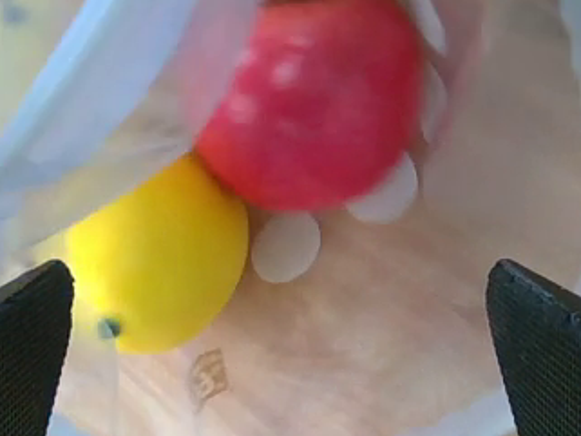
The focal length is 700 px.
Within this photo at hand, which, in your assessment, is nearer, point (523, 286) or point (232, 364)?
point (523, 286)

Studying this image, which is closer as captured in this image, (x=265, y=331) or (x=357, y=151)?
(x=357, y=151)

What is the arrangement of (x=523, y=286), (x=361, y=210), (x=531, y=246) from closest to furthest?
(x=523, y=286) → (x=531, y=246) → (x=361, y=210)

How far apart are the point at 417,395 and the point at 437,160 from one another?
0.269ft

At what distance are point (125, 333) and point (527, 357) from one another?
128mm

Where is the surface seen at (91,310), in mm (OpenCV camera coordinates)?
(-61, 28, 214)

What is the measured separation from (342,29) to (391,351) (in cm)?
11.2

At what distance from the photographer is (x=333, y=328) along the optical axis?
256mm

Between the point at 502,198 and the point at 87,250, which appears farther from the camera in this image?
the point at 502,198

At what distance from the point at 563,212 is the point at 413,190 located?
2.00 inches

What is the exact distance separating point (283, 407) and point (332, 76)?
0.408 ft

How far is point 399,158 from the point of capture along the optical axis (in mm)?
234

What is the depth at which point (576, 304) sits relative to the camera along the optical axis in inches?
4.75

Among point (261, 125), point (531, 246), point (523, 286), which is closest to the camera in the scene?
point (523, 286)

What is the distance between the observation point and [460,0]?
0.24 metres

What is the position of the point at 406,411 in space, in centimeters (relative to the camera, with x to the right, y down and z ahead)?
(4.0, 6.6, 24.2)

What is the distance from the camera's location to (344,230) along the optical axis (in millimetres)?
259

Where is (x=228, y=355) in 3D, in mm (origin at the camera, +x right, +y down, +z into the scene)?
(-24, 52, 269)

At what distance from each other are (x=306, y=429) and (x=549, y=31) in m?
0.16

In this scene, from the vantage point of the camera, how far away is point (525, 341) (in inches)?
5.21

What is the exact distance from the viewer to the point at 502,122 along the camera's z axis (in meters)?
0.24

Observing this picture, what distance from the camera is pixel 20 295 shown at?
0.13 metres

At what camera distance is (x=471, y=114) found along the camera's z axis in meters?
0.25
